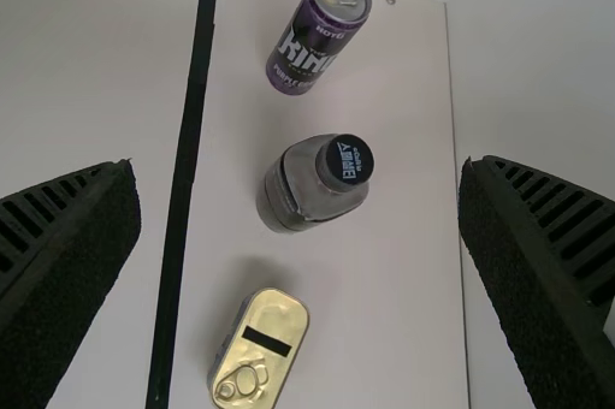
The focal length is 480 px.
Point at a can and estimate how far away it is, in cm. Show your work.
Position in the image: (336, 4)
Edges: (292, 16), (341, 49)
Size in pixels = √((341 − 292)² + (49 − 16)²) = 59 px
True size ≈ 5.2 cm
Distance = focal length × true size / size in pixels = 480 × 5.2 / 59 = 42.3 cm
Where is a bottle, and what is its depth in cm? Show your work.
Position in the image: (317, 183)
Edges: (300, 142), (329, 219)
Size in pixels = √((329 − 300)² + (219 − 142)²) = 82 px
True size ≈ 6.3 cm
Distance = focal length × true size / size in pixels = 480 × 6.3 / 82 = 36.9 cm
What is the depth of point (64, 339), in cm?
8.2
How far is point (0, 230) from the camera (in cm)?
8.3
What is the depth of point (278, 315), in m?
0.402
